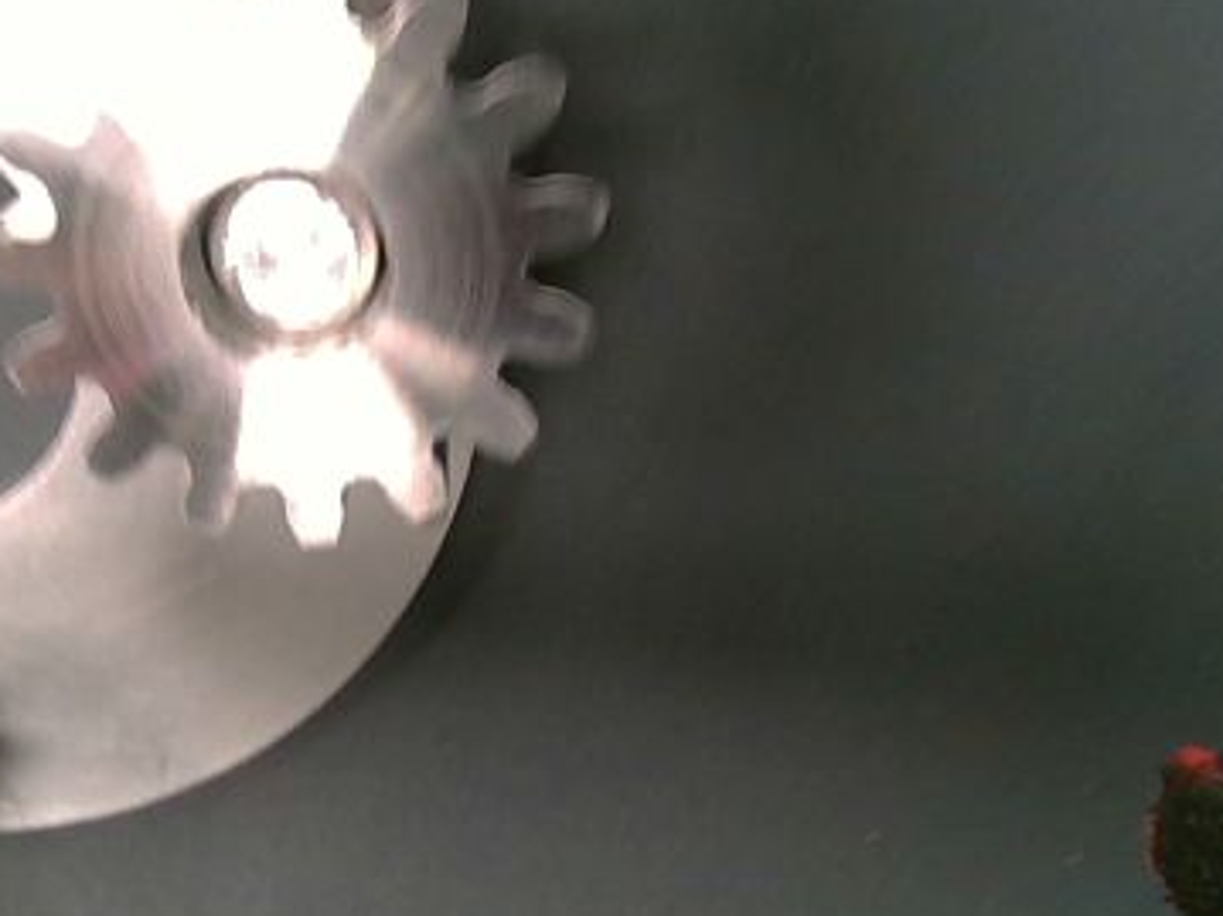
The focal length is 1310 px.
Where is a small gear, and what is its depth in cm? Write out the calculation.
Position in the image: (308, 332)
Edge pixels: (89, 380), (584, 178)
Apparent size = sqrt((584 - 89)^2 + (380 - 178)^2) = 535 px
Physical size: about 4.4 cm
Depth = focal length * physical size / apparent size = 1310 * 4.4 / 535 = 10.8 cm
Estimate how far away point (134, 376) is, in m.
0.110
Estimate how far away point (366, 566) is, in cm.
15.4
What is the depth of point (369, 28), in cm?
9.9
